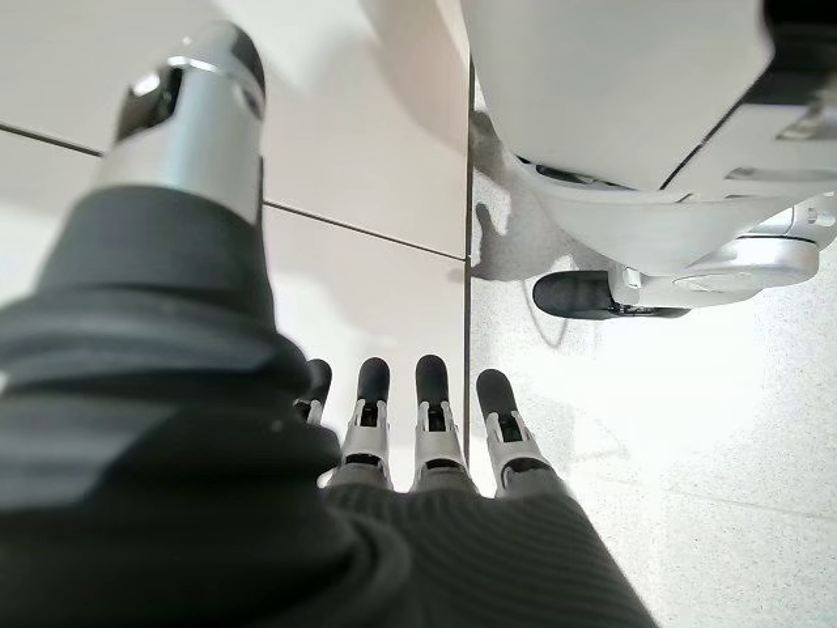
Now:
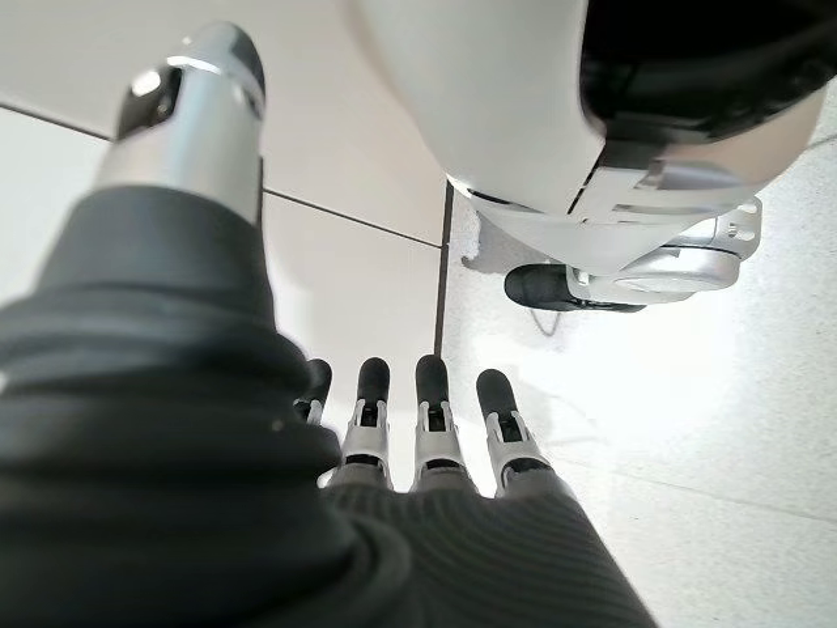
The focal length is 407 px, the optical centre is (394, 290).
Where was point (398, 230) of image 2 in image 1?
[421, 244]
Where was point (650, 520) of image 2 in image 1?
[712, 541]
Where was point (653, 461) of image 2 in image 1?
[710, 476]
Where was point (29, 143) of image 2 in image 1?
[46, 165]
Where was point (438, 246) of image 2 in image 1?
[461, 259]
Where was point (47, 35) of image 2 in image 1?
[63, 49]
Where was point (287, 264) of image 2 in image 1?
[315, 285]
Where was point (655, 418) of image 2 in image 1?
[709, 429]
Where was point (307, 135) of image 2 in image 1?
[330, 149]
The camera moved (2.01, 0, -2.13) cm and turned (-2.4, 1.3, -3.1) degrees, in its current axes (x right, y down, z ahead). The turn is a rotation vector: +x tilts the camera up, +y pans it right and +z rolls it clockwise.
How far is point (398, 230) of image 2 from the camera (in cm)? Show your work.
Match in image 1: (421, 244)
Lens distortion: small
Without the rotation = (421, 244) rotated by (2.4, -1.3, 3.1) degrees = (415, 228)
Shift in x = 415 − 398 = 17 px
Pixels from centre = 415 − 394 = 21 px
Depth = (focal length × move right − pixels from centre × move ahead) ÷ shift = (407 × 2.01 − 21 × (-2.13)) ÷ 17 = (818.07 − (-44.73)) ÷ 17 = 862.8 ÷ 17 = 50.8 cm
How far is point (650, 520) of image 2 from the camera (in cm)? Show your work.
Match in image 1: (712, 541)
Lens distortion: too large to triangulate
Estimated depth ≈ 54.6 cm
